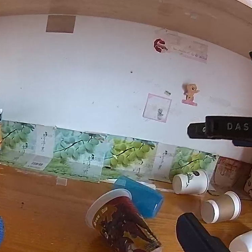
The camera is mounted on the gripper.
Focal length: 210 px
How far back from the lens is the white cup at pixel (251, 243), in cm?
Depth: 27.6 centimeters.
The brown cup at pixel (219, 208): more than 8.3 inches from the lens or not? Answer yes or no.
yes
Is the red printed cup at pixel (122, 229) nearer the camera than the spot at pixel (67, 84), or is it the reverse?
The red printed cup at pixel (122, 229) is closer to the camera.
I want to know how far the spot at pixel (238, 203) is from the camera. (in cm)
I'd estimate 40.9 centimeters.
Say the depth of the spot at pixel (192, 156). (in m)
It's roughly 0.622 meters from the lens.
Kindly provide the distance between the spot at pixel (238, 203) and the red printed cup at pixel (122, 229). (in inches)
I get 12.2 inches.
